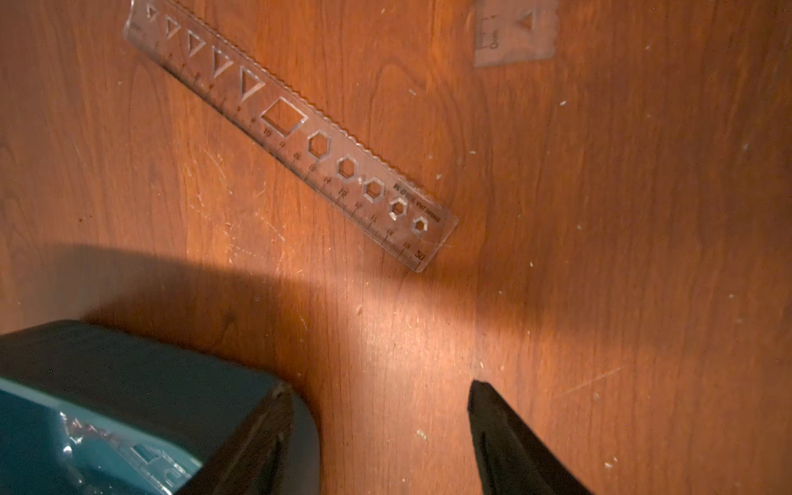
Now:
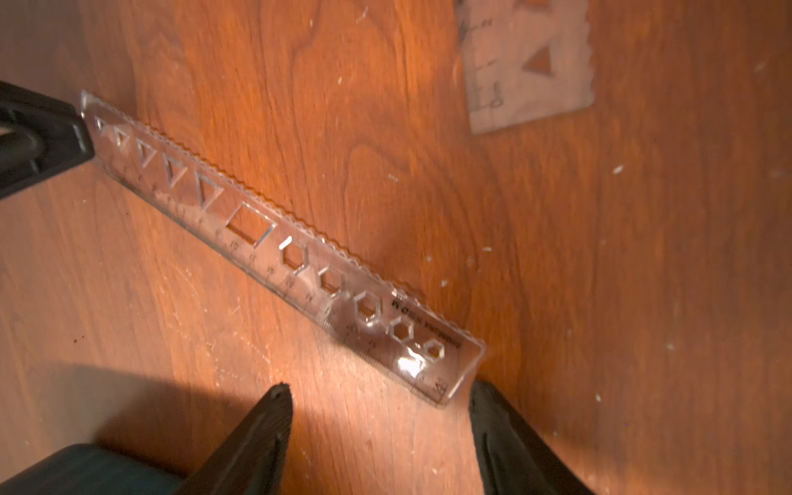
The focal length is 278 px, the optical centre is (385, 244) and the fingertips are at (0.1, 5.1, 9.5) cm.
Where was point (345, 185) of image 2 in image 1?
[374, 94]
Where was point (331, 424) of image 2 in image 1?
[330, 292]
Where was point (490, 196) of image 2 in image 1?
[479, 113]
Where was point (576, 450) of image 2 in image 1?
[512, 304]
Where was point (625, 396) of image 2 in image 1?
[548, 262]
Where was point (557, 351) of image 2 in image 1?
[509, 229]
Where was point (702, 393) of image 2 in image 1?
[593, 259]
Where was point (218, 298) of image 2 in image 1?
[245, 182]
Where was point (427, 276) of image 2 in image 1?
[427, 170]
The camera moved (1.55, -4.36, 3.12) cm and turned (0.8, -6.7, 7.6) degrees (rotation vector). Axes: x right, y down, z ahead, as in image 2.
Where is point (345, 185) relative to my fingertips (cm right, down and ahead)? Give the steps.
Match in image 1: (374, 94)
Lens distortion: small, but non-square pixels can throw off triangulation
Depth ~ 9.9 cm
Right of the camera ~ -1.4 cm
Down from the camera ~ -1.9 cm
From the fingertips = (right, down, depth) - fingertips = (-1.4, -1.9, 9.9) - (0.1, 5.1, 9.5) = (-1.5, -7.0, 0.4) cm
Between the fingers? no
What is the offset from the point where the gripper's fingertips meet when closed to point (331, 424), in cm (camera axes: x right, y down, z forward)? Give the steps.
Match in image 1: (330, 292)
Lens distortion: small
Without the rotation = (330, 292) rotated by (-0.8, 6.7, -7.6) degrees = (370, 300)
Disparity in y = 300 - 424 = -124 px
Pixels from centre = 300 - 244 = 56 px
Depth = (focal length * move down - pixels from centre * move ahead) / disparity = (278 * (-4.36) - 56 * 3.12) / (-124) = (-1212.08 - 174.72) / (-124) = -1386.8 / (-124) = 11.2 cm
Right of the camera ~ -2.2 cm
Down from the camera ~ 6.8 cm
From the fingertips = (right, down, depth) - fingertips = (-2.2, 6.8, 11.2) - (0.1, 5.1, 9.5) = (-2.3, 1.7, 1.7) cm
Between the fingers? no
